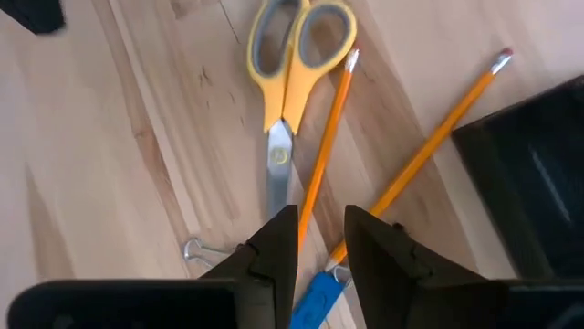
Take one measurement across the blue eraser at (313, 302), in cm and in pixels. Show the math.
Physical span ≈ 1.9 cm
Edge pixels: (303, 296), (329, 312)
Span in the image = √((329 - 303)² + (312 - 296)²) = 31 px
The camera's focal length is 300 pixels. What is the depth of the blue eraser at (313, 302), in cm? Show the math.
Depth = focal length · physical span / span in the image = 300 · 1.9 / 31 = 18.4 cm
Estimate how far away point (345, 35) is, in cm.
19.1
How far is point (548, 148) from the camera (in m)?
0.163
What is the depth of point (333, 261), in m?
0.189
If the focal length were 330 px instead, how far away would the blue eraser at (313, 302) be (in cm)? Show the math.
Depth = focal length · physical span / span in the image = 330 · 1.9 / 31 = 20.2 cm
